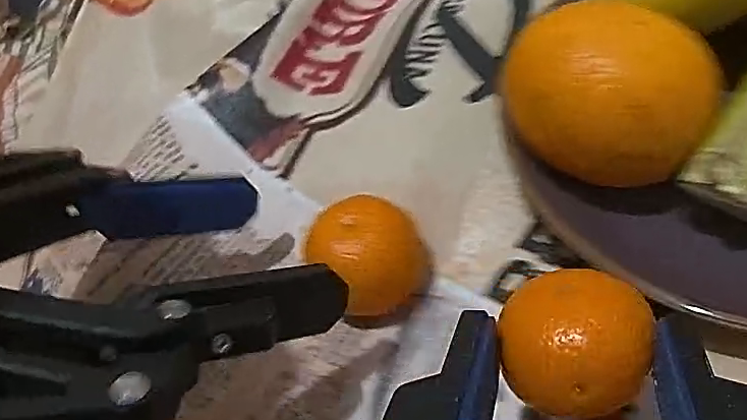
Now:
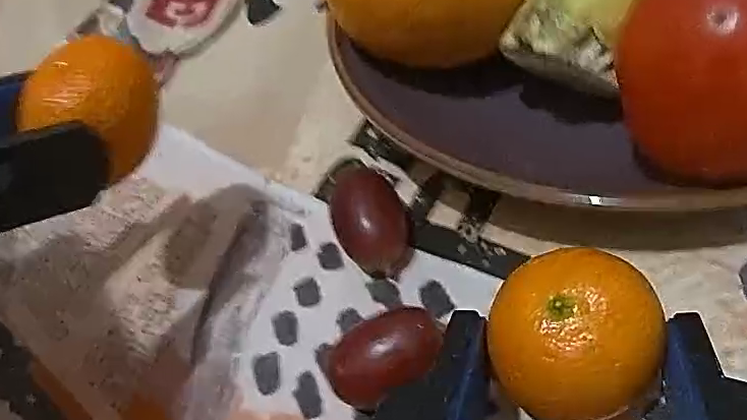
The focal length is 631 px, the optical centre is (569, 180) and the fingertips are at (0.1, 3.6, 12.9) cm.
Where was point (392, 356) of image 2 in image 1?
out of view
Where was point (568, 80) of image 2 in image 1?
[736, 212]
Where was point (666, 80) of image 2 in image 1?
out of view
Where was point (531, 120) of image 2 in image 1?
[702, 245]
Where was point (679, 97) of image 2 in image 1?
out of view
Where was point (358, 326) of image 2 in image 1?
out of view
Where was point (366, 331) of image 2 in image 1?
out of view
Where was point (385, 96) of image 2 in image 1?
[572, 214]
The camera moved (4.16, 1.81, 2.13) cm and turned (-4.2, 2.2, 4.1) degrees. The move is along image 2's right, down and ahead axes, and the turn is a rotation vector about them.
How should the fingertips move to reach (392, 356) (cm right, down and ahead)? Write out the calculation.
Same point in image 1: out of view, so can't triangulate
Estimated depth ≈ 12.4 cm
Right of the camera ≈ -3.7 cm
Down from the camera ≈ 3.7 cm
From the fingertips = (right, down, depth) - fingertips = (-3.7, 3.7, 12.4) - (0.1, 3.6, 12.9) = (-3.8, 0.1, -0.5) cm
Between the fingers? maybe
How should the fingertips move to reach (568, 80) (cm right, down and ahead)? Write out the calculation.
Same point in image 1: (736, 212)
Lens distortion: small
With the camera's turn undone = (736, 212) rotated by (4.2, -2.2, -4.1) degrees = (710, 155)
Parallax in x = 710 - 568 = 142 px
Pixels from centre = 710 - 569 = 141 px
Depth = (focal length * move right - pixels from centre * move ahead) / parallax = (631 * 4.16 - 141 * 2.13) / 142 = (2624.96 - 300.33) / 142 = 2324.63 / 142 = 16.4 cm
Right of the camera = (x - centre x) * depth / focal length = (568 - 569) * 16.4 / 631 = 0.0 cm
Down from the camera = (y - centre y) * depth / focal length = (80 - 180) * 16.4 / 631 = -2.6 cm
From the fingertips = (right, down, depth) - fingertips = (0.0, -2.6, 16.4) - (0.1, 3.6, 12.9) = (-0.1, -6.2, 3.5) cm
Between the fingers? no
